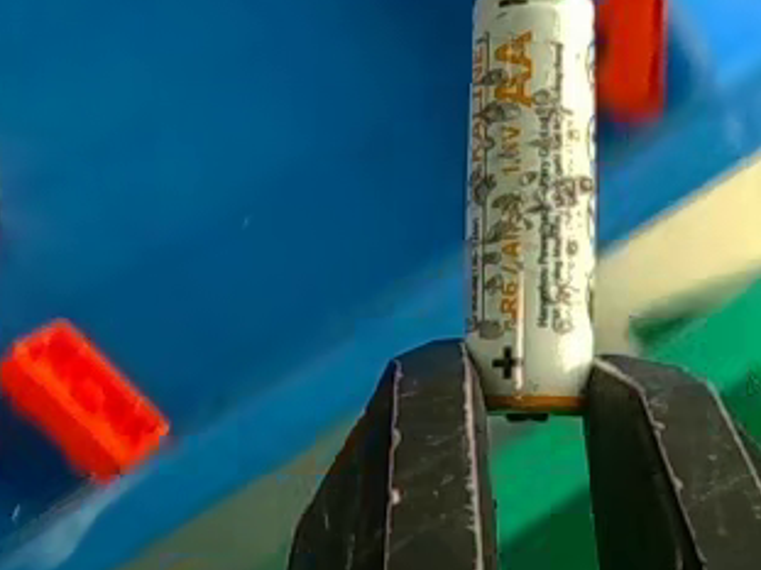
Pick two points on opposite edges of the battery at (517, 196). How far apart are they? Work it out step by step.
Physical span ≈ 1.5 cm
Edges: (468, 196), (595, 196)
Span in the image = 595 - 468 = 127 px
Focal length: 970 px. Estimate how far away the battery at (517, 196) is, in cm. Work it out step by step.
Depth = focal length · physical span / span in the image = 970 · 1.5 / 127 = 11.5 cm
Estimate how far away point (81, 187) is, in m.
0.194
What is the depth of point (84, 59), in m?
0.197
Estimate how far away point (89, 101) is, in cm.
19.7
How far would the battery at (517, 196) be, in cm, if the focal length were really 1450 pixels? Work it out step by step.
Depth = focal length · physical span / span in the image = 1450 · 1.5 / 127 = 17.1 cm
